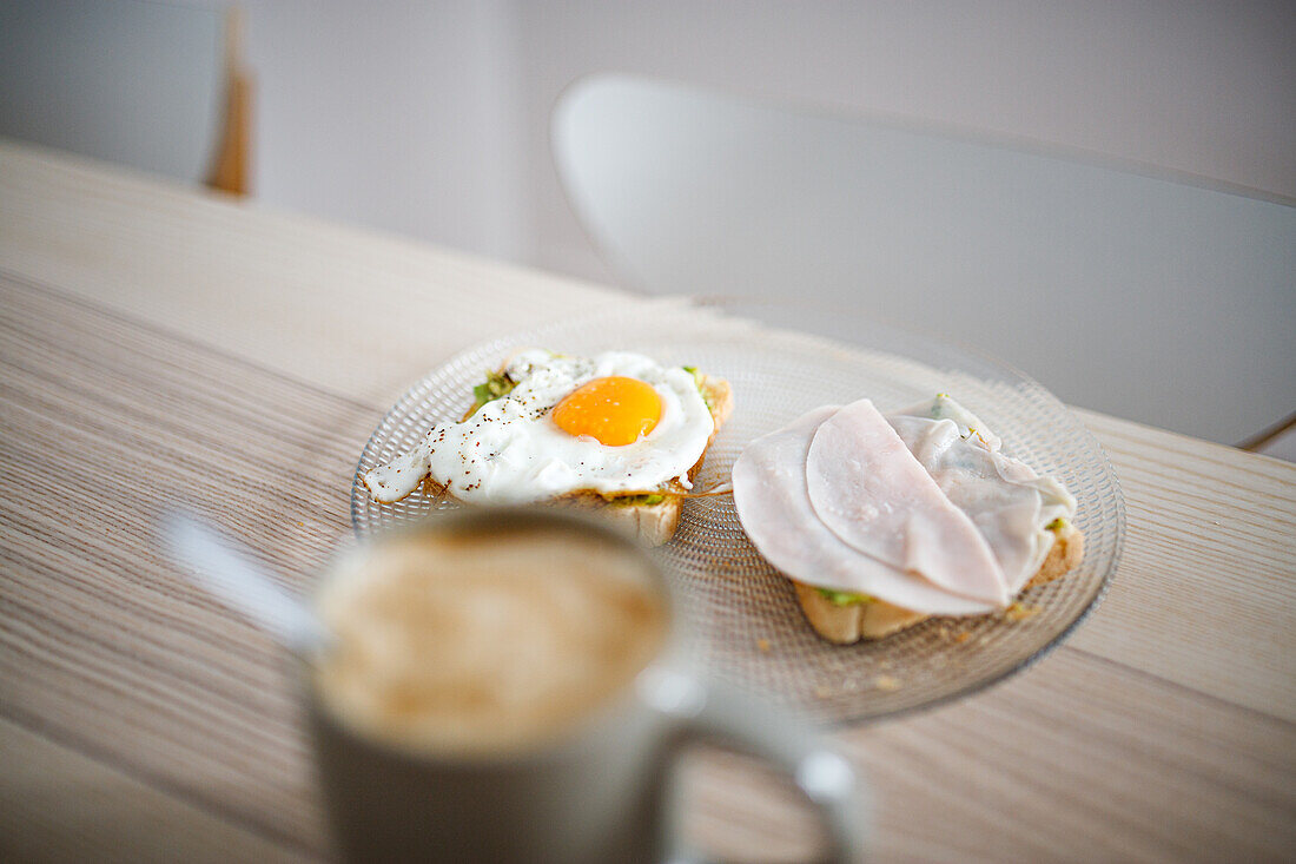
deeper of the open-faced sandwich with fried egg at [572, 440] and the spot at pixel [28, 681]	the open-faced sandwich with fried egg at [572, 440]
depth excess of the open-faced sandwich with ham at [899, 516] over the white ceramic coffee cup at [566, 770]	13.5 centimetres
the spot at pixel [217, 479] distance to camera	41.3 centimetres
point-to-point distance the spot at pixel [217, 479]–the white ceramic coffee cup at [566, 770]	23.6 centimetres
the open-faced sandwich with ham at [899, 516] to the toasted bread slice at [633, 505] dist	9.2 centimetres
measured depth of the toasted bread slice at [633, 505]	39.7 centimetres
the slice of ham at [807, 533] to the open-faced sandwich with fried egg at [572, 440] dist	10.1 centimetres
